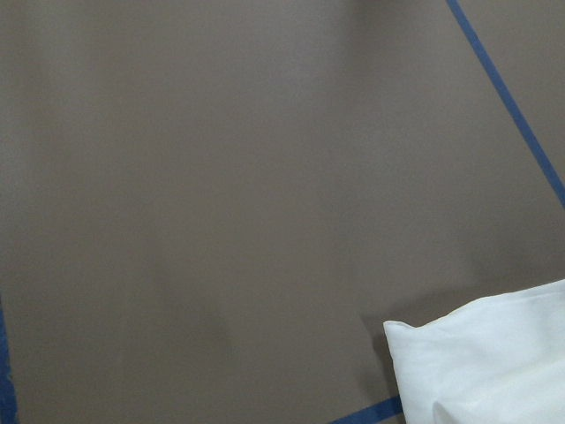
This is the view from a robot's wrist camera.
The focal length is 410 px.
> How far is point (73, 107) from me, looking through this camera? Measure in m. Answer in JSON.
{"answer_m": 0.299}
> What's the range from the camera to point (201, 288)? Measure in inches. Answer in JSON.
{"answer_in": 10.4}
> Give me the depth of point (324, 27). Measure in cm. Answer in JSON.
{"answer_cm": 34.0}
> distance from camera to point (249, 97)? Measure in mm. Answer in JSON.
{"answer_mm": 314}
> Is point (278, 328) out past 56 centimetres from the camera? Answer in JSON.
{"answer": false}
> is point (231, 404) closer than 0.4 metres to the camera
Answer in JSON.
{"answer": true}
